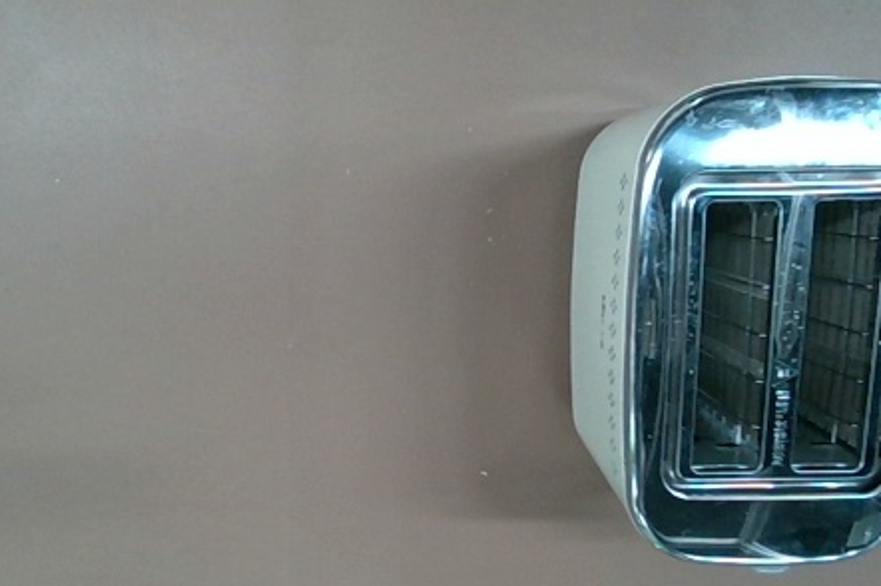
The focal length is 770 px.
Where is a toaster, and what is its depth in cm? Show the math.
Location: (762, 220)
Edges: (743, 562), (768, 80)
Size in pixels = √((768 - 743)² + (562 - 80)²) = 483 px
Physical size ≈ 24.9 cm
Distance = focal length × physical size / size in pixels = 770 × 24.9 / 483 = 39.7 cm
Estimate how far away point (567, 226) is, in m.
0.558
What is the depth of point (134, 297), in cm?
57.4
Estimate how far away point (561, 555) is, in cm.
60.5
